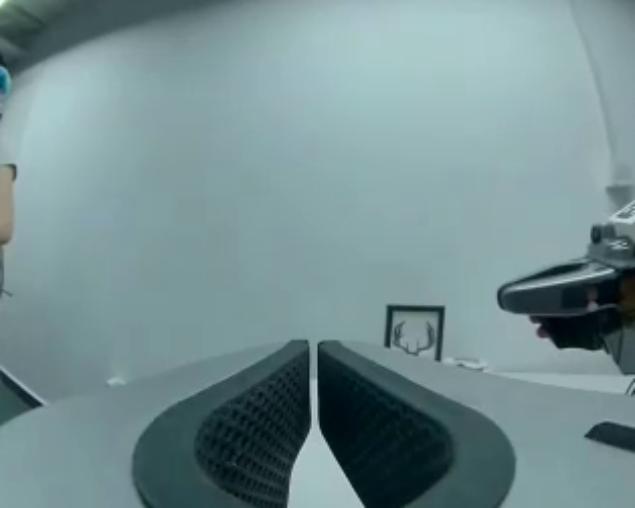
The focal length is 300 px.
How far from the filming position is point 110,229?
3.744 ft

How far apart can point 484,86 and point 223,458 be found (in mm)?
1100

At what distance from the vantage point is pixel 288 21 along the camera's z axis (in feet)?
3.17

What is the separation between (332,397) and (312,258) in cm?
84.3

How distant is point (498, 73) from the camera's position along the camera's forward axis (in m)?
0.81

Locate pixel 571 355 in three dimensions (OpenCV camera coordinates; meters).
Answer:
(0.740, 0.328, 0.764)

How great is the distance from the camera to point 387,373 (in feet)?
0.30

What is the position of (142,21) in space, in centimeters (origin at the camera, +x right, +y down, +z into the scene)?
(-92.3, -117.7, 115.4)

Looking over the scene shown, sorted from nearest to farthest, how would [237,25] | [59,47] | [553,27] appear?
[553,27] < [237,25] < [59,47]

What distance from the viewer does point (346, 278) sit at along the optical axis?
92.0 cm

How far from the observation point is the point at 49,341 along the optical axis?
4.070 ft

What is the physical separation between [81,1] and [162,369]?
2307 mm

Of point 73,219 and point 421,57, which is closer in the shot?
point 421,57

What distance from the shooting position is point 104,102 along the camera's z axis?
1186mm

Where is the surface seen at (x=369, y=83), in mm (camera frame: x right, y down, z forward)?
(177, -557, 902)

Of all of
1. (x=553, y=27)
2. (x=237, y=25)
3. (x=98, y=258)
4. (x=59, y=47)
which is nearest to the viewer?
(x=553, y=27)

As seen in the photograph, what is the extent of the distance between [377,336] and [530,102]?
87.8 cm

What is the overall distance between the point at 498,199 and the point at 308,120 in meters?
0.65

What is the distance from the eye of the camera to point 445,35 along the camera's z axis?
83.9 cm

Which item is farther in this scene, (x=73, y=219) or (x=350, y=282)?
(x=73, y=219)

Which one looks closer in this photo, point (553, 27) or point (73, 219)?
point (553, 27)

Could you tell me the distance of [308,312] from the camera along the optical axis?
3.108ft

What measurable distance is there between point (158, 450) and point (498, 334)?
96.2cm
